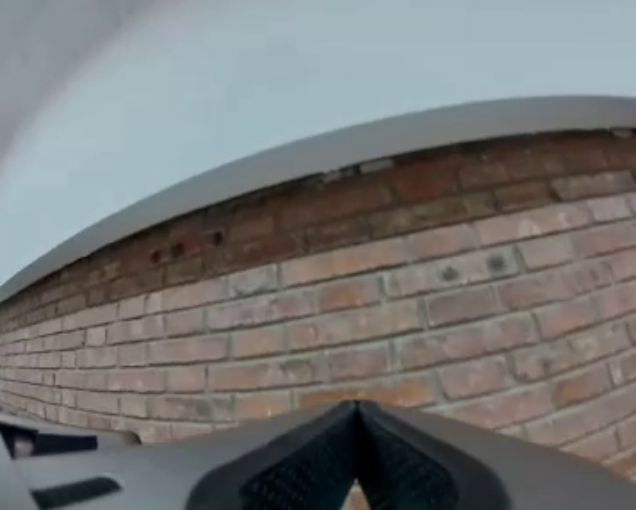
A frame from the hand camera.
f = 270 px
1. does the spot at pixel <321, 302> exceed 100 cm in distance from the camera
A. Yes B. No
B
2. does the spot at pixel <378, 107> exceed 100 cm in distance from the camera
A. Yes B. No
B
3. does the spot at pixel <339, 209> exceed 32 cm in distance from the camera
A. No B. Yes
B
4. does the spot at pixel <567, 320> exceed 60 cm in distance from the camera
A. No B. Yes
A
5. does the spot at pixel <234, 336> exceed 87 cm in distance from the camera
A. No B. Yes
A
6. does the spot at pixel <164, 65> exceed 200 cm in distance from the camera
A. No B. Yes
A
